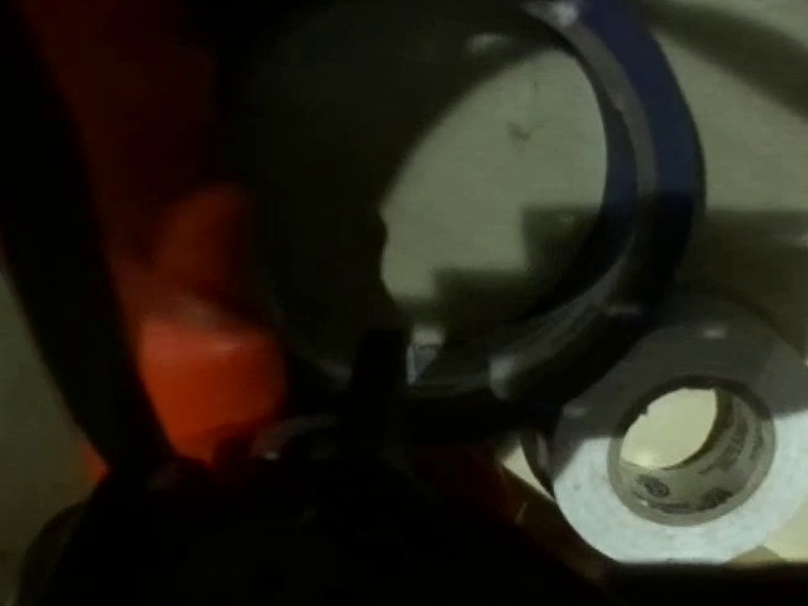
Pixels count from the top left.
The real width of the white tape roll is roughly 2.3 in.
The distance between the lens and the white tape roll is 7.6 in.
